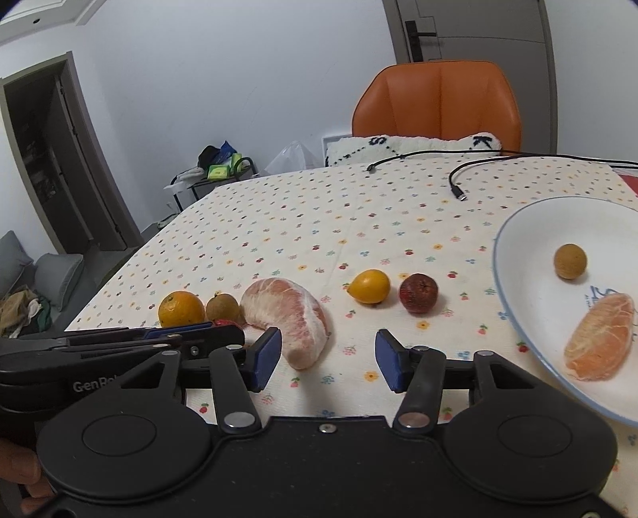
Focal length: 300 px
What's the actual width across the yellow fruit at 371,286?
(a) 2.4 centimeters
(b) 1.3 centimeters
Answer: a
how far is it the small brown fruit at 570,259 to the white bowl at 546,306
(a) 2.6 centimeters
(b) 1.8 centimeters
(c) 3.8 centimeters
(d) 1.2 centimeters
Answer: c
